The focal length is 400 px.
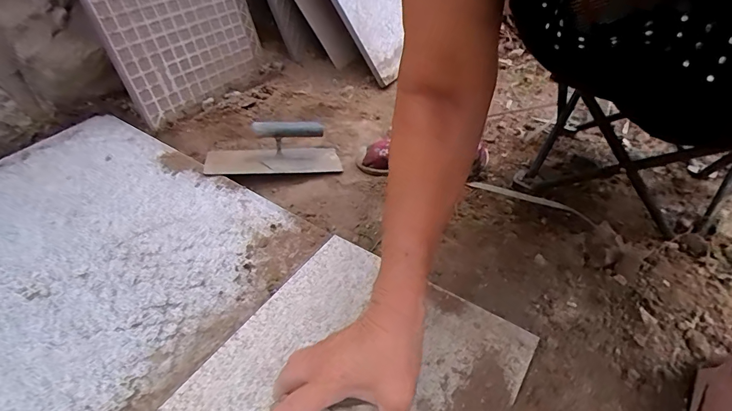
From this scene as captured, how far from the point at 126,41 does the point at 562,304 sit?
0.89 metres

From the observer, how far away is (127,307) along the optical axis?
51.2 cm

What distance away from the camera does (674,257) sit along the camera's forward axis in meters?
0.55

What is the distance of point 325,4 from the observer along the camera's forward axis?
1.09 metres

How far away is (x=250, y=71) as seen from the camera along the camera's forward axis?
100.6 cm

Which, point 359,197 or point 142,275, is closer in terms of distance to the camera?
point 142,275

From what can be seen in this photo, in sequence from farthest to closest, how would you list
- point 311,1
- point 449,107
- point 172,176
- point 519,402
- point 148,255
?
point 311,1, point 172,176, point 148,255, point 519,402, point 449,107

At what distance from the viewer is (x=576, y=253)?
58.5 centimetres

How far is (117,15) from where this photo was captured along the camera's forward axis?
768 mm

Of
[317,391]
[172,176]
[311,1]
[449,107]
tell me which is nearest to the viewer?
[317,391]

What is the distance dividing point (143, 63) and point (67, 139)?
8.41 inches

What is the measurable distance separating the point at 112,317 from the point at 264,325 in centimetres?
19.5

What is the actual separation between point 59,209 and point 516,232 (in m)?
0.72

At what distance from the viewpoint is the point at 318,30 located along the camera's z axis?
108.2cm

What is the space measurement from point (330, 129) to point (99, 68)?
0.52 m

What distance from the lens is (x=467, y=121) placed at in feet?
1.12

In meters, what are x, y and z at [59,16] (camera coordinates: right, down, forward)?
(-0.604, -0.372, 0.790)

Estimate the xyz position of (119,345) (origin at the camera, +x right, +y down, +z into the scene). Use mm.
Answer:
(-292, 166, 475)

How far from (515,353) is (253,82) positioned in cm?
85.7

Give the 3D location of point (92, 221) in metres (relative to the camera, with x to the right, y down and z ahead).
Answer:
(-0.424, 0.025, 0.620)

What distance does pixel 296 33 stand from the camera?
3.564 ft

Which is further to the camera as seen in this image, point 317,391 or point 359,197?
point 359,197

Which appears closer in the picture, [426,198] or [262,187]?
[426,198]
